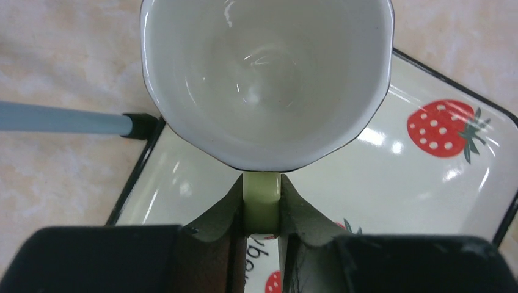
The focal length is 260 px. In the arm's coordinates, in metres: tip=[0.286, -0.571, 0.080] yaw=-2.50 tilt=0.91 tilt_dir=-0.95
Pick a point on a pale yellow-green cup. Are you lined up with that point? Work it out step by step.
Pale yellow-green cup: pixel (261, 204)
Spot straight below the gripper: (263, 180)
Offset right in the image ≈ -0.002 m
Offset up in the image ≈ -0.006 m
Image right, in the arm's axes = (cos(yaw), sin(yaw)) = (cos(-2.50), sin(-2.50)) = (-0.801, -0.598)
Image up, in the arm's axes = (-sin(yaw), cos(yaw)) = (0.598, -0.801)
Move = offset right * image right + offset up * image up = -0.002 * (-0.801, -0.598) + (-0.006) * (0.598, -0.801) = (-0.002, 0.006) m
New position = tip + move = (0.286, -0.571) + (-0.002, 0.006) = (0.284, -0.565) m
Distance to move = sqrt((-0.002)^2 + 0.006^2) = 0.006 m
Lined up (within 0.02 m)? 0.006 < 0.02, so yes
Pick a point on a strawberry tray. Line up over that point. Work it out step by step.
Strawberry tray: pixel (428, 183)
Spot straight below the gripper: (263, 180)
Offset right in the image ≈ 0.133 m
Offset up in the image ≈ -0.007 m
Image right, in the arm's axes = (cos(yaw), sin(yaw)) = (cos(-2.50), sin(-2.50)) = (-0.801, -0.598)
Image up, in the arm's axes = (-sin(yaw), cos(yaw)) = (0.598, -0.801)
Move = offset right * image right + offset up * image up = 0.133 * (-0.801, -0.598) + (-0.007) * (0.598, -0.801) = (-0.111, -0.074) m
New position = tip + move = (0.286, -0.571) + (-0.111, -0.074) = (0.175, -0.645) m
Distance to move = sqrt((-0.111)^2 + (-0.074)^2) = 0.133 m
Lined up to begin with (within 0.02 m)? 0.133 >= 0.02, so no
